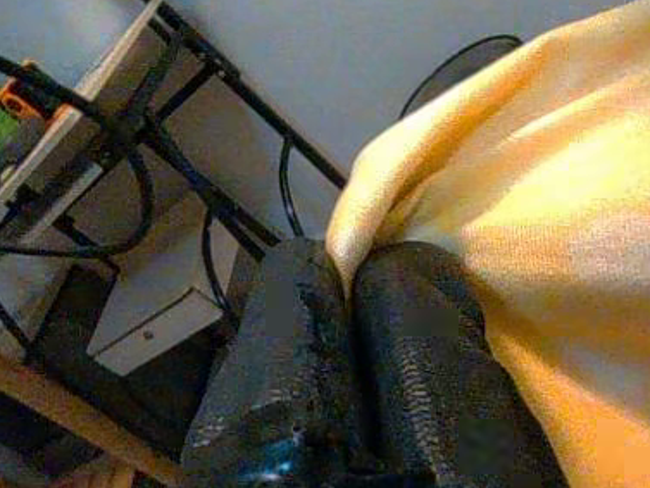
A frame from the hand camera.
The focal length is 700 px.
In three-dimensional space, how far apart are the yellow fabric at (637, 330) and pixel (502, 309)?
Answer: 0.015 meters
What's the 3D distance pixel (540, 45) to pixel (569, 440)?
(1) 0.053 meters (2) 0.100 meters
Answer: 1
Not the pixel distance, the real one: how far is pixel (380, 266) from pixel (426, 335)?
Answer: 0.016 meters
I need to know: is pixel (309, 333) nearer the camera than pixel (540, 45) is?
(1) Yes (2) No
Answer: 1
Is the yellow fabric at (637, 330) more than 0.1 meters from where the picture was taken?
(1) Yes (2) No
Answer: 2
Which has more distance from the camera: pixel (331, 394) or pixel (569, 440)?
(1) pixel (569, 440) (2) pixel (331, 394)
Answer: 1
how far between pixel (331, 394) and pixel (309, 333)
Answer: 0.008 meters
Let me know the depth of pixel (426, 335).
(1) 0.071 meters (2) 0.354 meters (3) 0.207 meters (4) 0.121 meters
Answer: 1
